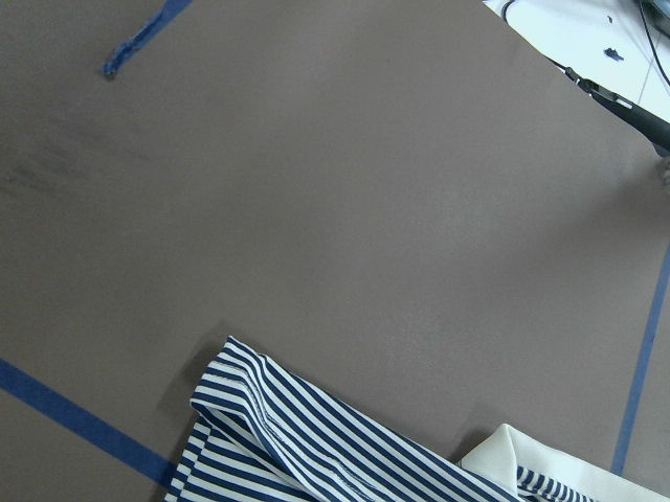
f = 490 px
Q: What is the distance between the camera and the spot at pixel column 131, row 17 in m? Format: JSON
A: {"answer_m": 0.280}
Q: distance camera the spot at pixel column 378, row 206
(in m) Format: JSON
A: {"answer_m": 0.307}
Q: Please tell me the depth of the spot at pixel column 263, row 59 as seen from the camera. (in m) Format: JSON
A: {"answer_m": 0.305}
